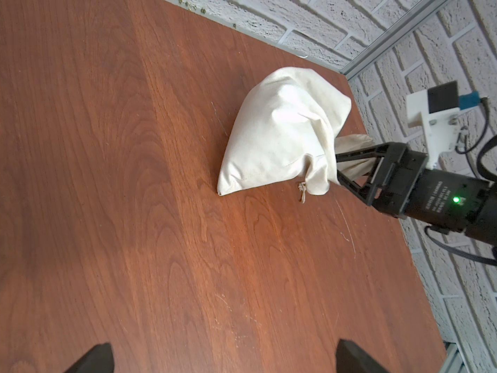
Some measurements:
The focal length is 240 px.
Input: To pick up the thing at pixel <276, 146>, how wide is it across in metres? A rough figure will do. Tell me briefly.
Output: Close to 0.12 m.
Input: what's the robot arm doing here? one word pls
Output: Grasping
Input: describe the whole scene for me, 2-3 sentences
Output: A black robot gripper reaches in from the right and holds the gathered end of an off-white cloth item on a reddish-brown wood-grain surface. Behind it is a white brick-patterned wall with a metal rail along its base. Two dark fingertips poke in at the bottom edge, likely from the gripper carrying the camera.
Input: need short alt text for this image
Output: Robot gripper holding off-white cloth on wood-grain surface
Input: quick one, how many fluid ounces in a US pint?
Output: There are 16 US fluid ounces in a US pint.
